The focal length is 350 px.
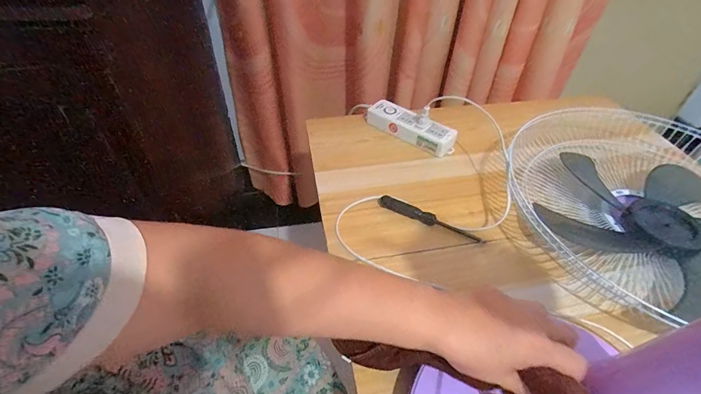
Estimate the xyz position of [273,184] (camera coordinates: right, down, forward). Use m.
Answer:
(-0.258, -0.043, 1.155)

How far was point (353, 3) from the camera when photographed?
0.79 m

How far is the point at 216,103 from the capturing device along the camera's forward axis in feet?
3.06

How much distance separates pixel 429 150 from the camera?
2.027 ft

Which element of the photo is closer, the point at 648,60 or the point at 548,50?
the point at 548,50

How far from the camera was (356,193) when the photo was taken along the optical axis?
551 millimetres

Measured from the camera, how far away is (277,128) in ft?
3.32

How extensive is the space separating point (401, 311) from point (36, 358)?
9.00 inches

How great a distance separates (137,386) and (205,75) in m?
0.70

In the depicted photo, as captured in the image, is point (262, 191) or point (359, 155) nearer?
point (359, 155)

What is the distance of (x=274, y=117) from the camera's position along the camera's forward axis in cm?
98.8

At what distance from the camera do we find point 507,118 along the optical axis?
0.71 metres

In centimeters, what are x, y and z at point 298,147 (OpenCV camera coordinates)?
(-15.5, -14.7, 103.3)

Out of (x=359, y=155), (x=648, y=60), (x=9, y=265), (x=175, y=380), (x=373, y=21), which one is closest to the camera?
(x=9, y=265)

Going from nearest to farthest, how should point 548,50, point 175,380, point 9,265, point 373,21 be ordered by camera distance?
point 9,265 → point 175,380 → point 373,21 → point 548,50

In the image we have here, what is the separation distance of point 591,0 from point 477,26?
1.316 feet

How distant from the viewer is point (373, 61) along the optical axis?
82.1cm

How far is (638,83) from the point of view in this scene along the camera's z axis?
4.712 ft

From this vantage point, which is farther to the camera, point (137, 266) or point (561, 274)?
point (561, 274)

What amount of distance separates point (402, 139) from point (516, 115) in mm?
269

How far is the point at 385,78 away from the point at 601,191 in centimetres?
53.2

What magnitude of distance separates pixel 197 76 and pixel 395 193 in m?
0.60

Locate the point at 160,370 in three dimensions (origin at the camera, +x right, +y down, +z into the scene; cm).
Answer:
(-21.5, 19.6, 39.1)
